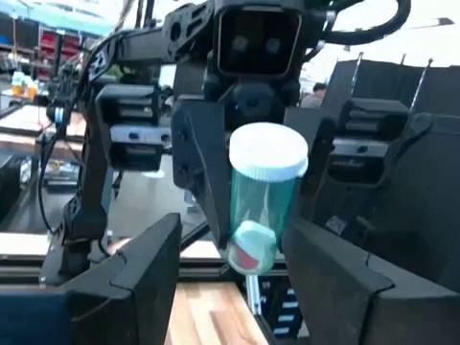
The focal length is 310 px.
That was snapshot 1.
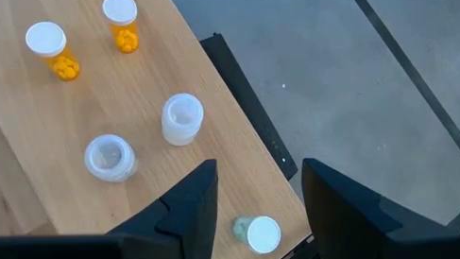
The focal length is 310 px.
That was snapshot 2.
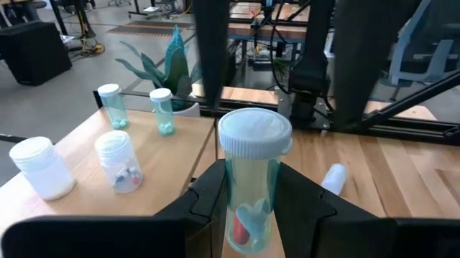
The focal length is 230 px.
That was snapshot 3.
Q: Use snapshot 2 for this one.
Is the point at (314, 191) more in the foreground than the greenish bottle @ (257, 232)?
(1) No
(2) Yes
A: 2
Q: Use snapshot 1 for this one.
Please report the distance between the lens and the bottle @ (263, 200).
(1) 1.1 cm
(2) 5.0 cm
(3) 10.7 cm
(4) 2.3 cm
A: 3
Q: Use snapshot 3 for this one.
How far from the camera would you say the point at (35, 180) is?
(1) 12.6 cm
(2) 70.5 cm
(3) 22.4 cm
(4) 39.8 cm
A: 3
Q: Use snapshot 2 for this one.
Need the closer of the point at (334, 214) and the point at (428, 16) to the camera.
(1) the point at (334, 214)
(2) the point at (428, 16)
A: 1
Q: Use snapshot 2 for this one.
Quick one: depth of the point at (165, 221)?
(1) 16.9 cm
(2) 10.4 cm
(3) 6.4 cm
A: 3
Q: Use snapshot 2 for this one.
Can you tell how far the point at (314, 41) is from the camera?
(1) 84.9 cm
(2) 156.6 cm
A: 2
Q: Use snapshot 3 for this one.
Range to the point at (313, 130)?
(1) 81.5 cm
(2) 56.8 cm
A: 2
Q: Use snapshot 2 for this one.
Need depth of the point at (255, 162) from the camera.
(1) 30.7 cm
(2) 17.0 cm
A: 1
